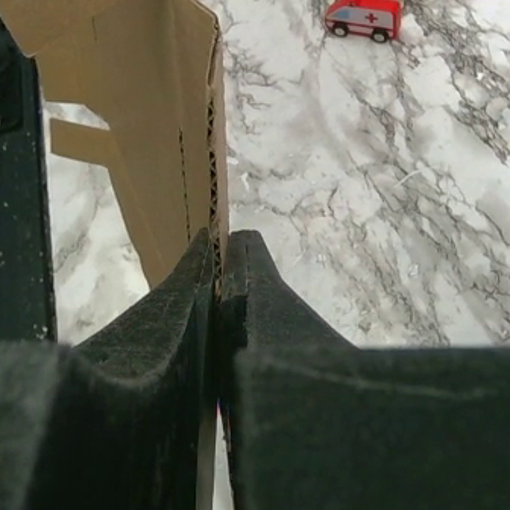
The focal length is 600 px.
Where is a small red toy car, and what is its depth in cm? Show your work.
Position in the image: (368, 15)
Edges: (327, 10), (399, 22)
Size in pixels = √((399 − 327)² + (22 − 10)²) = 73 px
True size ≈ 6.7 cm
Distance from the camera = focal length × true size / size in pixels = 600 × 6.7 / 73 = 55.1 cm
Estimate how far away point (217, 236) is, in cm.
13.4
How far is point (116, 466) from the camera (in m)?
0.042
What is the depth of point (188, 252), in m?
0.124
